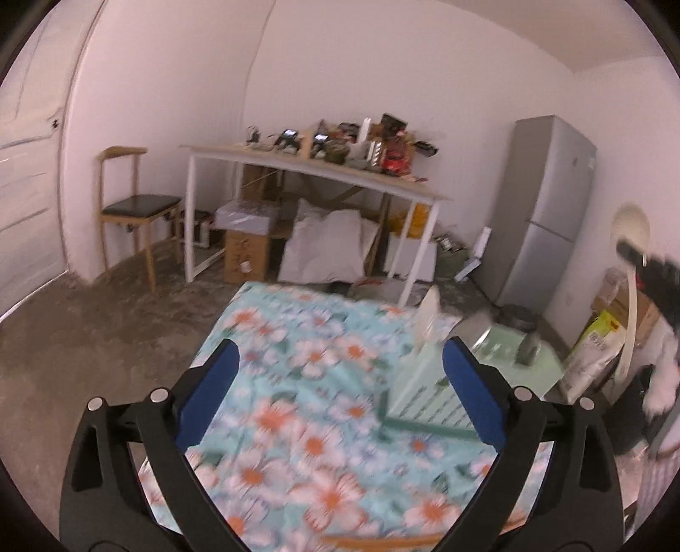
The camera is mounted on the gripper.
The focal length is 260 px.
Operator: How much distance separates the camera from the floral tablecloth at (x=297, y=382)?
Robot: 28.8cm
Operator: Depth comparison between the grey fridge at (x=548, y=204) and the white-legged table at (x=314, y=169): which is farther?
Robot: The grey fridge
Operator: distance point (x=287, y=75) and the floral tablecloth at (x=297, y=382)
Robot: 251.5cm
Operator: how far away is the metal cup at (x=475, y=331) from the camera in this shot
Robot: 21.1cm
Operator: Check whether the distance from the camera to point (x=344, y=334) exceeds 50cm. True or false?
Robot: False
Operator: Is the pale green slotted utensil holder at (x=429, y=390) more remote from the camera than the wooden chair at (x=136, y=208)? True or false?
Robot: False
Operator: At what distance from the camera does point (x=338, y=63) appear?
Robot: 177.9cm
